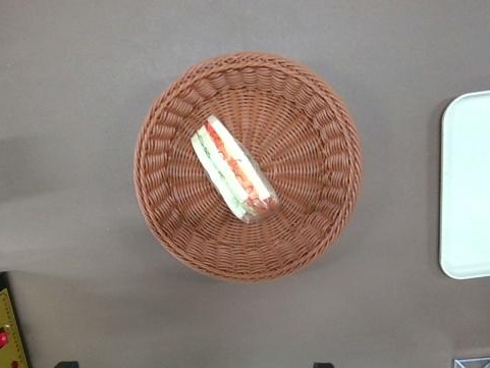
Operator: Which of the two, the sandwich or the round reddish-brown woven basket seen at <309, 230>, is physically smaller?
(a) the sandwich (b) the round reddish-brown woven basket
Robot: a
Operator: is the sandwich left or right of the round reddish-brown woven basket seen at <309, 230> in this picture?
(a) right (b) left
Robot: b
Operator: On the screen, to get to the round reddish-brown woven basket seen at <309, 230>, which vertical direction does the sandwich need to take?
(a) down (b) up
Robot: a
